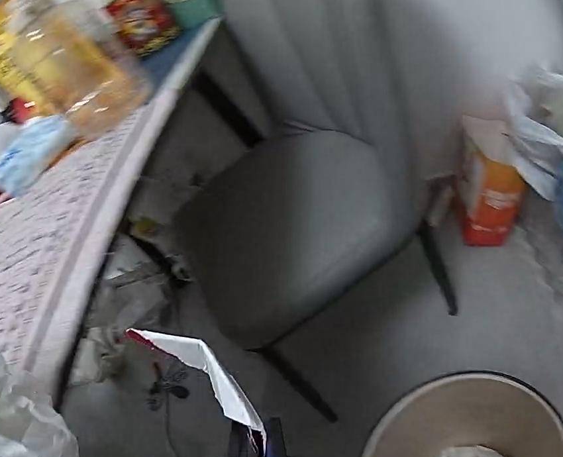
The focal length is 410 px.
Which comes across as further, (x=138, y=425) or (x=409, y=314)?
(x=138, y=425)

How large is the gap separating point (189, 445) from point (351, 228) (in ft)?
2.49

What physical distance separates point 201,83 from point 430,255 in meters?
0.58

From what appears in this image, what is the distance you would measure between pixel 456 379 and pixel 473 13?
790 mm

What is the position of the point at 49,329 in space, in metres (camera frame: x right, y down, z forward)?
(-0.155, 0.061, 0.234)

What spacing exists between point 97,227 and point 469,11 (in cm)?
88.2

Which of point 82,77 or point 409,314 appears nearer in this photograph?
point 82,77

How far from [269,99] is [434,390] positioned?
65.8cm

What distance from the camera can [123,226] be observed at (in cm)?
29.4

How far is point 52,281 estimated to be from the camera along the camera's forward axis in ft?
0.90

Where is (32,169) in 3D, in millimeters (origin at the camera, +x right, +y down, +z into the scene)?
(-358, -106, 516)

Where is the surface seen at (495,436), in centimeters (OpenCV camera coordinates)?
(30.8, 26.6, 45.5)

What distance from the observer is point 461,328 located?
2.832ft

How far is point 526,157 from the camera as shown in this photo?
0.74 meters

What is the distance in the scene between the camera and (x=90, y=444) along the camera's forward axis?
1.09 metres

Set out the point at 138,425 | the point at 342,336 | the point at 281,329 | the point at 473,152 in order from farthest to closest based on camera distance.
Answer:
the point at 138,425 > the point at 342,336 > the point at 473,152 > the point at 281,329

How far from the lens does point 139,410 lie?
1.11 meters

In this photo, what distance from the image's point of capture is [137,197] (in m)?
0.32

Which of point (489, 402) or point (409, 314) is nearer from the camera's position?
point (489, 402)

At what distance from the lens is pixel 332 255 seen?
583 millimetres

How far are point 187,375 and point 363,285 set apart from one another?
576 millimetres

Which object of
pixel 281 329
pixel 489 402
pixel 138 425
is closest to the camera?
pixel 489 402

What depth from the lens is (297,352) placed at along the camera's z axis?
100.8 cm
